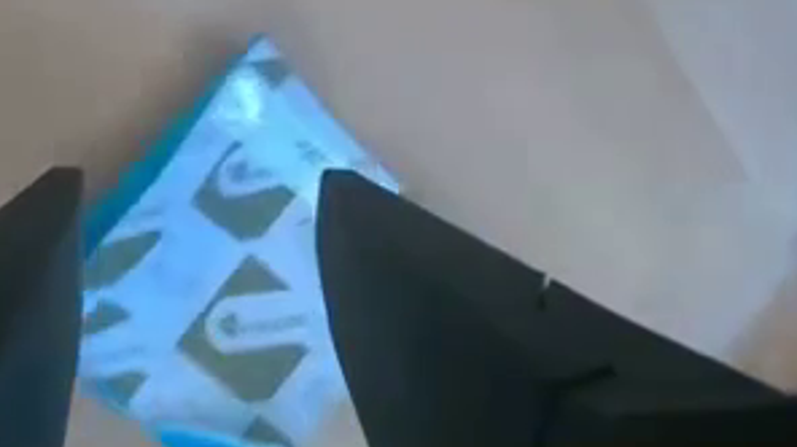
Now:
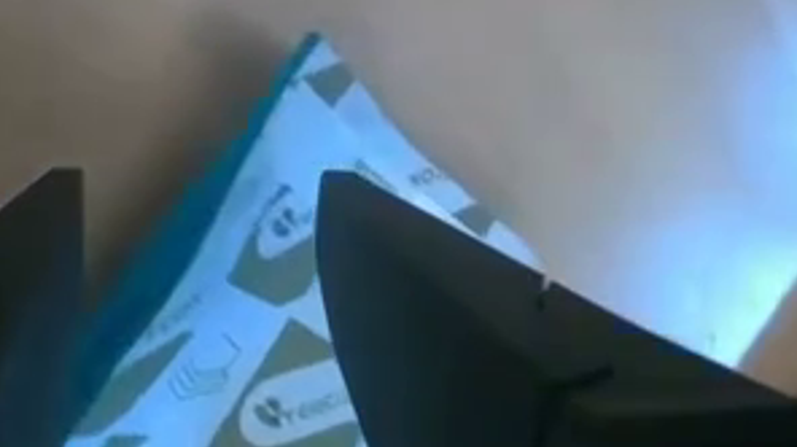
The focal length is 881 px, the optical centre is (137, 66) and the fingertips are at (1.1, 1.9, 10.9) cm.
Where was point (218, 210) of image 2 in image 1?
[176, 141]
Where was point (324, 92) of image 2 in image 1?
[268, 78]
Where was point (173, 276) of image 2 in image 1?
[142, 184]
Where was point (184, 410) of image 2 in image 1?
[159, 302]
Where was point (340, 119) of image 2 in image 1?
[280, 98]
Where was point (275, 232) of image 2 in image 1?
[231, 178]
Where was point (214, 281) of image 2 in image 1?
[178, 199]
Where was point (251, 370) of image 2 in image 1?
[215, 287]
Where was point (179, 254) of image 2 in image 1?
[150, 169]
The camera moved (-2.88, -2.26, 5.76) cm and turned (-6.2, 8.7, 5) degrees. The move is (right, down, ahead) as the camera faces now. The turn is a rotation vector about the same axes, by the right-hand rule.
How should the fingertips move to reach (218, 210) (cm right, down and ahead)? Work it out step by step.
In image 1: (176, 141)
Lens distortion: small
With the camera's turn undone = (176, 141) rotated by (6.2, -8.7, -5) degrees = (44, 48)
Parallax in x = 44 - 218 = -174 px
Pixels from centre = 44 - 137 = -93 px
Depth = (focal length * move right - pixels from centre * move ahead) / parallax = (881 * (-2.88) - (-93) * 5.76) / (-174) = (-2537.28 - (-535.68)) / (-174) = -2001.6 / (-174) = 11.5 cm
Right of the camera = (x - centre x) * depth / focal length = (218 - 137) * 11.5 / 881 = 1.1 cm
Down from the camera = (y - centre y) * depth / focal length = (210 - 66) * 11.5 / 881 = 1.9 cm
From the fingertips = (right, down, depth) - fingertips = (1.1, 1.9, 11.5) - (1.1, 1.9, 10.9) = (0.0, 0.0, 0.6) cm
Between the fingers? maybe
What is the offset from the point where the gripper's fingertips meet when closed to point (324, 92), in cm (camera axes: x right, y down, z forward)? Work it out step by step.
In image 1: (268, 78)
Lens distortion: small
With the camera's turn undone = (268, 78) rotated by (6.2, -8.7, -5) degrees = (130, -23)
Parallax in x = 130 - 324 = -194 px
Pixels from centre = 130 - 137 = -7 px
Depth = (focal length * move right - pixels from centre * move ahead) / parallax = (881 * (-2.88) - (-7) * 5.76) / (-194) = (-2537.28 - (-40.32)) / (-194) = -2496.96 / (-194) = 12.9 cm
Right of the camera = (x - centre x) * depth / focal length = (324 - 137) * 12.9 / 881 = 2.7 cm
Down from the camera = (y - centre y) * depth / focal length = (92 - 66) * 12.9 / 881 = 0.4 cm
From the fingertips = (right, down, depth) - fingertips = (2.7, 0.4, 12.9) - (1.1, 1.9, 10.9) = (1.6, -1.5, 2.0) cm
Between the fingers? no
